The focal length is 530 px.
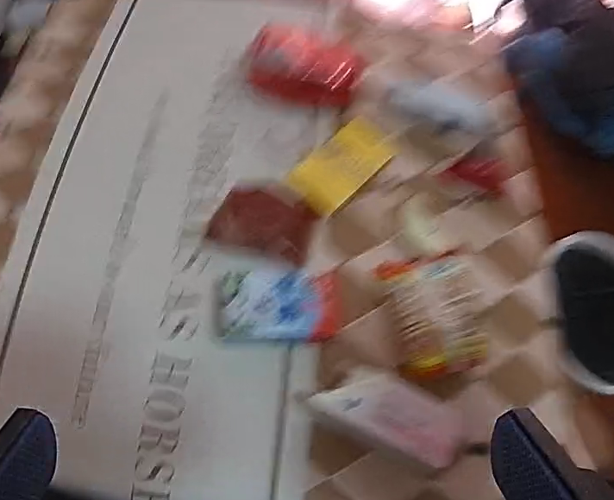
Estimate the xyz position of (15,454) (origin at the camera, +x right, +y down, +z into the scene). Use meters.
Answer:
(-0.055, 0.039, 0.083)

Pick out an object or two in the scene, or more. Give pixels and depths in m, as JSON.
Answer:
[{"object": "orange-and-red snack bag", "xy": [437, 315], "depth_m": 0.420}, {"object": "pink-and-white box", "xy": [386, 416], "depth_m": 0.355}, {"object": "yellow packet", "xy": [341, 164], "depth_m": 0.469}, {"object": "red can", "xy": [303, 68], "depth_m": 0.463}, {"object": "tablecloth", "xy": [112, 224], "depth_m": 0.414}, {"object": "blurred checkered table", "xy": [26, 155], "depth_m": 0.431}]

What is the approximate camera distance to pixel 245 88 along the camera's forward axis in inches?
20.09

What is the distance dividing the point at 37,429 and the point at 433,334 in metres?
0.357

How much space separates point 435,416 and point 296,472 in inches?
4.23

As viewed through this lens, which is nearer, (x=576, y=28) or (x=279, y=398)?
(x=279, y=398)

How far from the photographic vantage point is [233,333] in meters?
0.361

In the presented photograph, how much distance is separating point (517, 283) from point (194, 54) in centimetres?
39.6

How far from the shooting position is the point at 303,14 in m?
0.584

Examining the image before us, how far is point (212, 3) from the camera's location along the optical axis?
1.868 ft

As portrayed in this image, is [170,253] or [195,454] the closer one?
[195,454]

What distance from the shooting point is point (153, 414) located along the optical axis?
0.351m

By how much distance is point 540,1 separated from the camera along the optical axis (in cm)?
111.8

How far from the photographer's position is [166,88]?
494 millimetres

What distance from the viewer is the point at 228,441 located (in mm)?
353

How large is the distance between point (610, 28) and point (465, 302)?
38.19 inches

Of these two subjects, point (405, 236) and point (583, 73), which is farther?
point (583, 73)

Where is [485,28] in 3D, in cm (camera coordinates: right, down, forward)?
(51.4, -62.5, 134.1)
